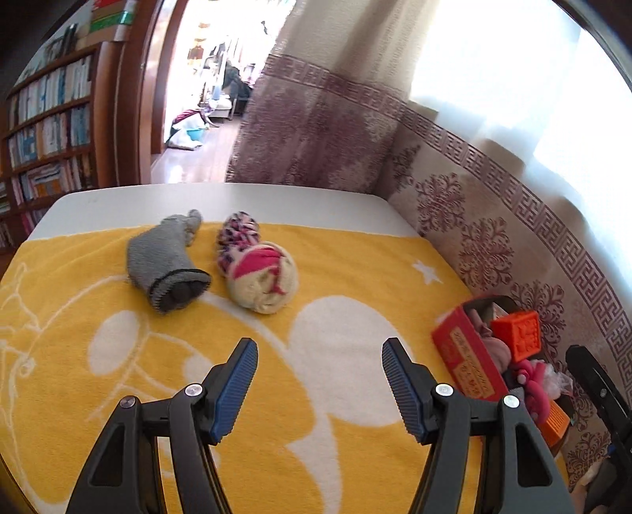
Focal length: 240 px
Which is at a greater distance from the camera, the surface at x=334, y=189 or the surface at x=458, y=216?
the surface at x=334, y=189
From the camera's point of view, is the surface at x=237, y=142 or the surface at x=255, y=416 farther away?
the surface at x=237, y=142
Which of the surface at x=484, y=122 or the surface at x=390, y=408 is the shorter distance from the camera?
the surface at x=390, y=408
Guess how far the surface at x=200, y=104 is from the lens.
246.9 centimetres
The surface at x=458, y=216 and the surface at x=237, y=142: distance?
48.4 centimetres
